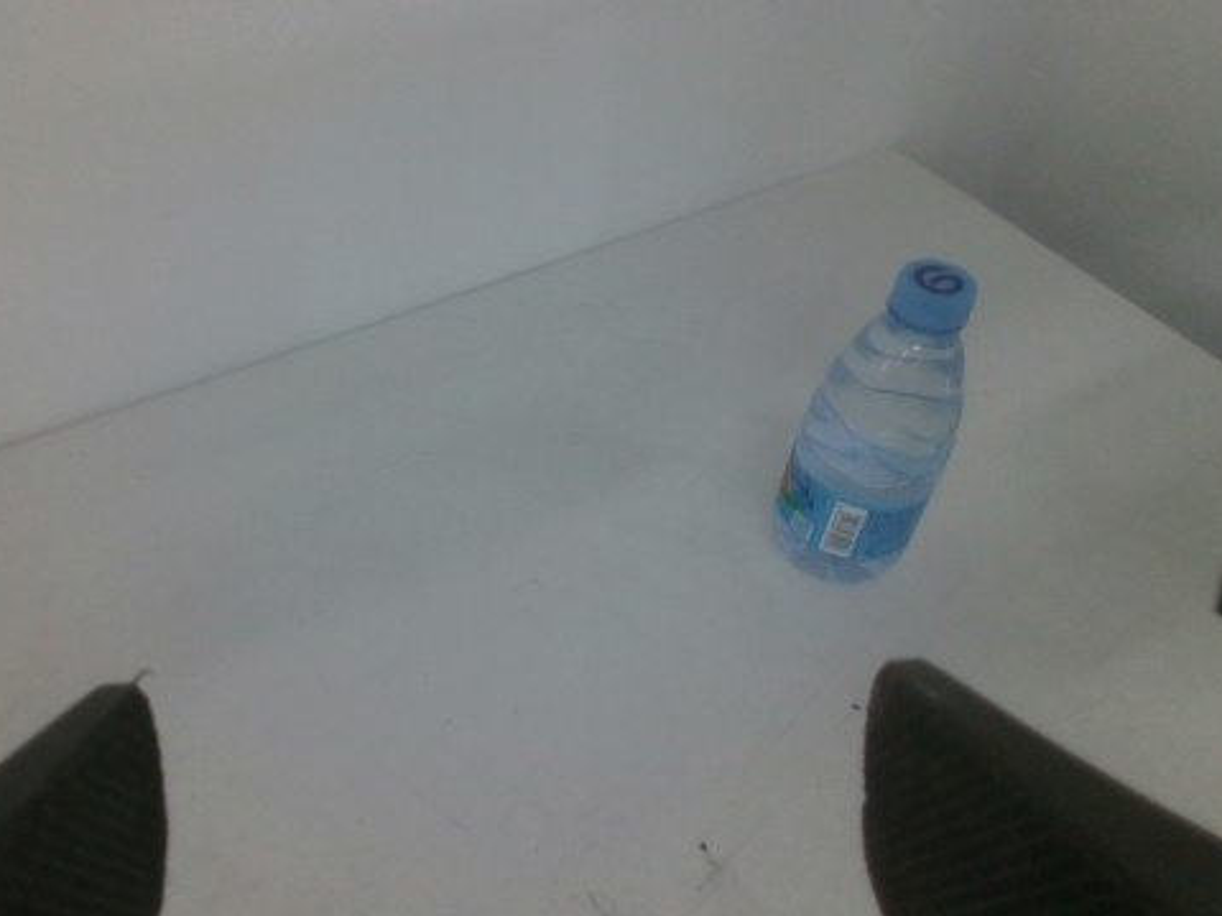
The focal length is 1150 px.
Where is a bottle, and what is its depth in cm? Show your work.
Pixel: (871, 450)
Opposite edges: (814, 393), (949, 445)
Size in the image = √((949 − 814)² + (445 − 393)²) = 145 px
Physical size ≈ 6.1 cm
Depth = focal length × physical size / size in the image = 1150 × 6.1 / 145 = 48.4 cm
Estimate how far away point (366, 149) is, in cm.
60.4
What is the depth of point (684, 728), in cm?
50.0
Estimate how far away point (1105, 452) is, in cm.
62.5
